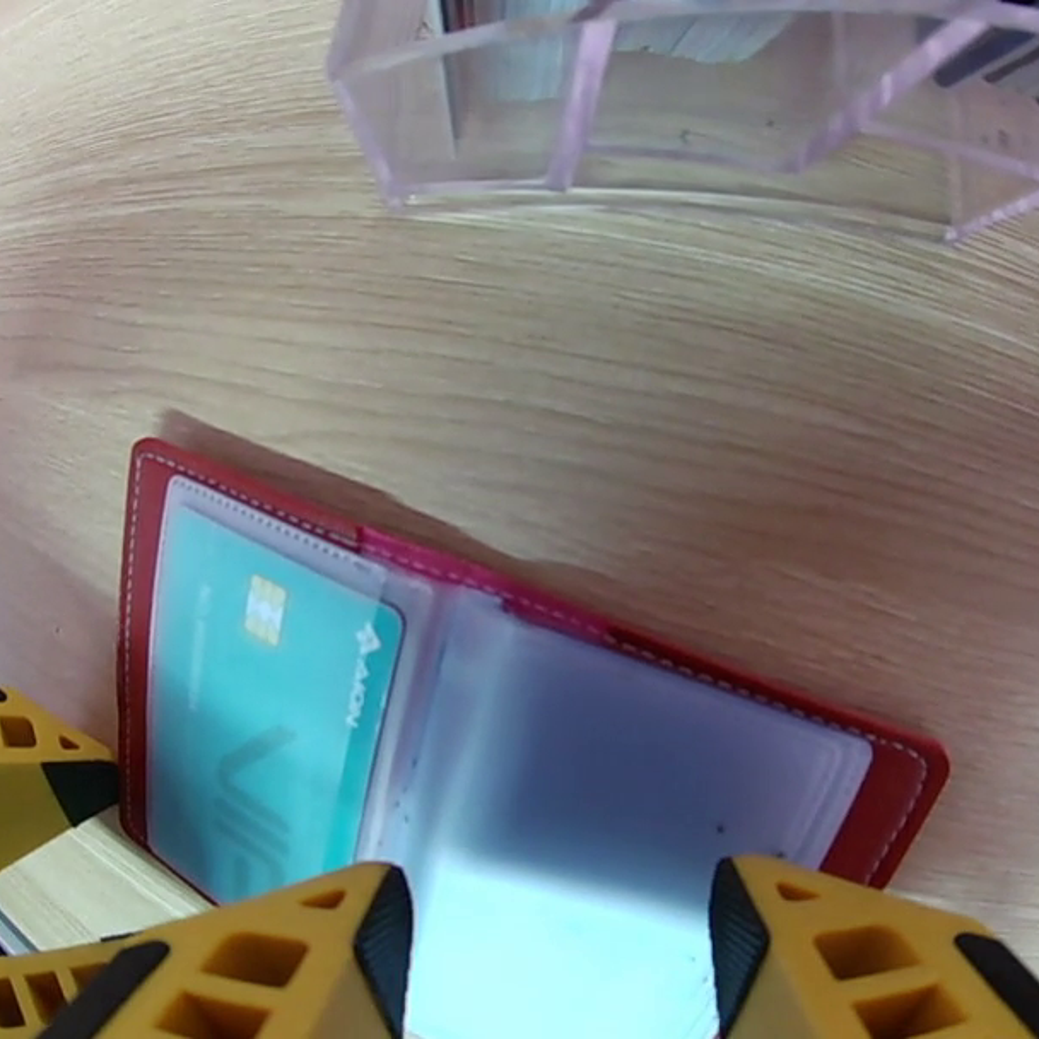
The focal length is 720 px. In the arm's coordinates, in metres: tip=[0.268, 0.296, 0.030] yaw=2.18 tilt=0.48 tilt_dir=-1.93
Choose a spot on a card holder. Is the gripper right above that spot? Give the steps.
Card holder: pixel (340, 691)
Going straight down, the gripper lands at: (593, 843)
Error right in the image ≈ -0.043 m
Error up in the image ≈ 0.022 m
Image right, in the arm's axes = (cos(yaw), sin(yaw)) = (cos(2.18), sin(2.18)) = (-0.572, 0.820)
Image up, in the arm's axes = (-sin(yaw), cos(yaw)) = (-0.820, -0.572)
Move = error right × image right + error up × image up = -0.043 × (-0.572, 0.820) + 0.022 × (-0.820, -0.572) = (0.007, -0.048) m
New position = tip + move = (0.268, 0.296) + (0.007, -0.048) = (0.275, 0.248) m
Distance to move = √(0.007² + (-0.048)²) = 0.049 m
Lined up (within 0.02 m)? 0.049 ≥ 0.02, so no
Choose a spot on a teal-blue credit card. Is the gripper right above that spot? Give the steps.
Teal-blue credit card: pixel (274, 662)
Going straight down, the gripper lands at: (593, 843)
Error right in the image ≈ -0.057 m
Error up in the image ≈ 0.024 m
Image right, in the arm's axes = (cos(yaw), sin(yaw)) = (cos(2.18), sin(2.18)) = (-0.572, 0.820)
Image up, in the arm's axes = (-sin(yaw), cos(yaw)) = (-0.820, -0.572)
Move = error right × image right + error up × image up = -0.057 × (-0.572, 0.820) + 0.024 × (-0.820, -0.572) = (0.013, -0.060) m
New position = tip + move = (0.268, 0.296) + (0.013, -0.060) = (0.281, 0.236) m
Distance to move = √(0.013² + (-0.060)²) = 0.061 m
Lined up (within 0.02 m)? 0.061 ≥ 0.02, so no
